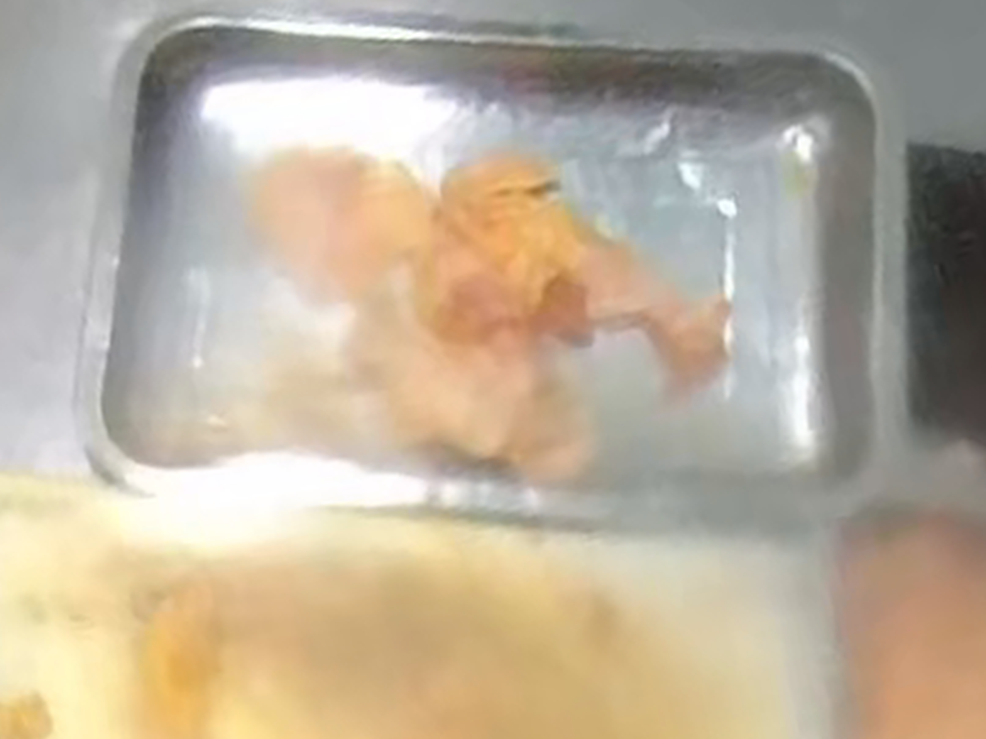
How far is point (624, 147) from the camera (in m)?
0.62
